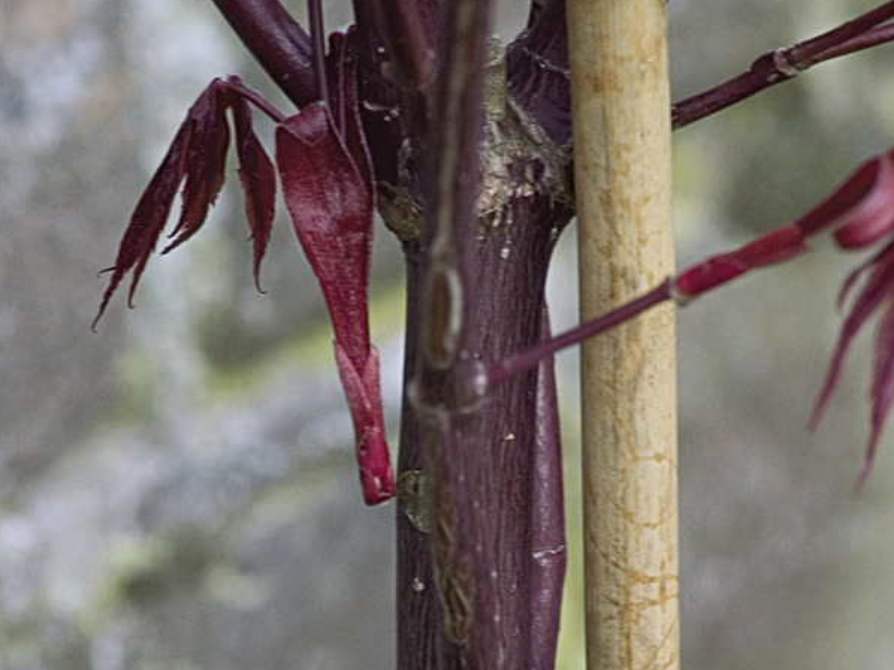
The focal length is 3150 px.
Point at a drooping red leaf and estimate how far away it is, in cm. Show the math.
Position in the image: (338, 269)
Edge pixels: (307, 105), (383, 497)
Apparent span = √((383 - 307)² + (497 - 105)²) = 399 px
Actual span ≈ 4.1 cm
Distance = focal length × actual span / apparent span = 3150 × 4.1 / 399 = 32.4 cm
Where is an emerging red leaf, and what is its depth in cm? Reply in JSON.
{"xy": [893, 278], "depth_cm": 28.9}
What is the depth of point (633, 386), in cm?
33.3
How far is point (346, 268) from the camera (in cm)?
33.0
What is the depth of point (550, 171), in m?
0.335
